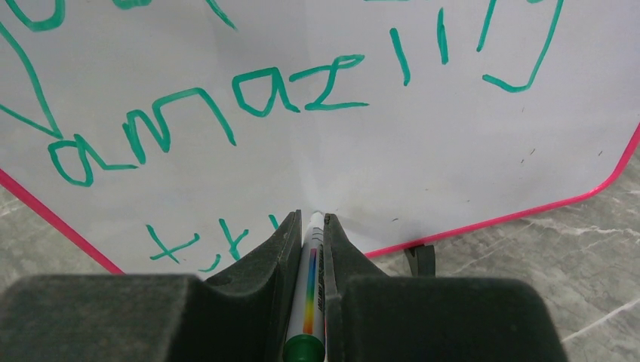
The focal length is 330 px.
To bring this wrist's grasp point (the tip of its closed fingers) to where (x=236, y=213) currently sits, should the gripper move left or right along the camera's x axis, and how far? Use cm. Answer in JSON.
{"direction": "left", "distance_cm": 4.7}

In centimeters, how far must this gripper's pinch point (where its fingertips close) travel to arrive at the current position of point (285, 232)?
3.5

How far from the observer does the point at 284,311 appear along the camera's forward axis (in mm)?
84

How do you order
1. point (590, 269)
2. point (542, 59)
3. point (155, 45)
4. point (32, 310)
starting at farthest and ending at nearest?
point (590, 269) > point (542, 59) > point (155, 45) > point (32, 310)

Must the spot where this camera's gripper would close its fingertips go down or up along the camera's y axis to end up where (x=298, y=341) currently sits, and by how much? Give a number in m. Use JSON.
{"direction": "down", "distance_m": 0.021}

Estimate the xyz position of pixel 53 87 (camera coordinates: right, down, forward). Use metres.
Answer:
(-0.109, -0.037, 0.130)

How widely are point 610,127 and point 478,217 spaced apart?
94 mm

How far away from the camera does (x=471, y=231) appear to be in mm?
261

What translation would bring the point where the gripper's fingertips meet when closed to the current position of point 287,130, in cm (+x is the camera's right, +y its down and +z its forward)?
(-1.3, -4.3, 1.2)

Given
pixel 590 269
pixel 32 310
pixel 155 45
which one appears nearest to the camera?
pixel 32 310

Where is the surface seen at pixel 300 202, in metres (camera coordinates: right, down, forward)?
(-0.015, 0.014, 0.196)

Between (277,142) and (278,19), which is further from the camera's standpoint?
(277,142)

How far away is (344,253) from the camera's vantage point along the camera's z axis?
3.74 inches

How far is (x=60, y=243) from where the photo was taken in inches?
11.46

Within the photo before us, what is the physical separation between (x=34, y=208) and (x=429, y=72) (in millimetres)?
209

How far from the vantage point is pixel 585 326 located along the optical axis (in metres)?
0.235

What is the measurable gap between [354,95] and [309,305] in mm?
100

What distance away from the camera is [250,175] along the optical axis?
176 mm

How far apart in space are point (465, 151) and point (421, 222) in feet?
0.202

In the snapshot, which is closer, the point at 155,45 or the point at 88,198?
the point at 155,45

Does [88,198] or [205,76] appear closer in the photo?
[205,76]

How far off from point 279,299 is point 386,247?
173 mm

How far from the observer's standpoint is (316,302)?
9.2 centimetres

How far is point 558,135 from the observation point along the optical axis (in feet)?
0.635

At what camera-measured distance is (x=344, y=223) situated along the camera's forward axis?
0.704 feet

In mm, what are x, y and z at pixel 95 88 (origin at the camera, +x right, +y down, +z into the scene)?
(-94, -37, 132)

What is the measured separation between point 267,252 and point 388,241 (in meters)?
0.153
